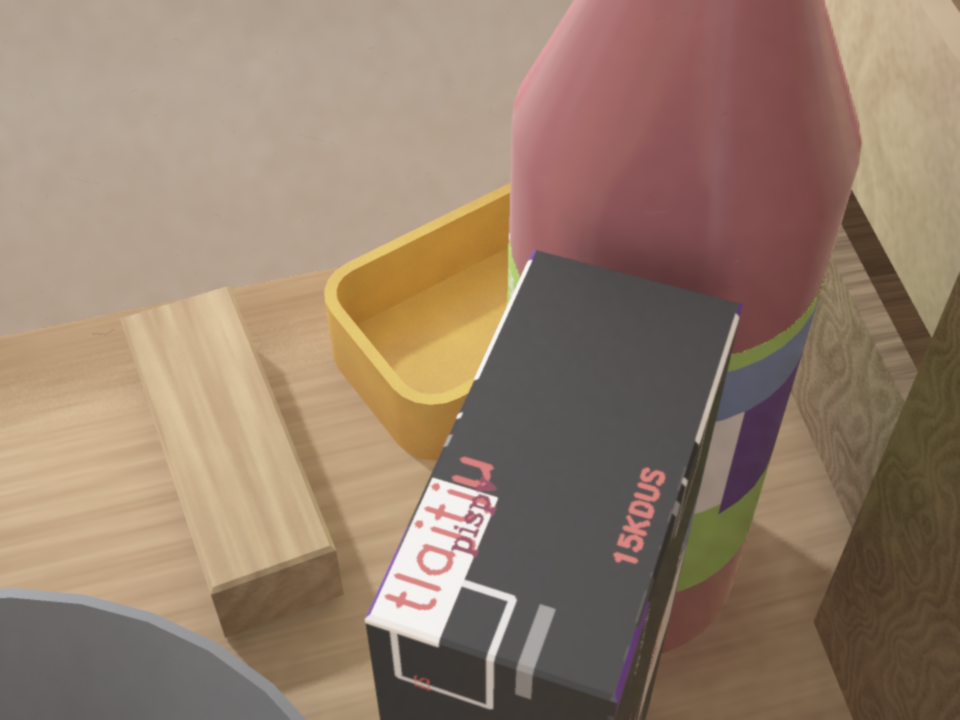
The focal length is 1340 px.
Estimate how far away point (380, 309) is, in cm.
49.8
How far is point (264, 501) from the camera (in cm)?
41.6
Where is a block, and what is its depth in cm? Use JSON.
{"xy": [232, 462], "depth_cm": 42.5}
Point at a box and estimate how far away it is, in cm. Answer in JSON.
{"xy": [557, 506], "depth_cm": 22.8}
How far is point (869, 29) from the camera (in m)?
0.36
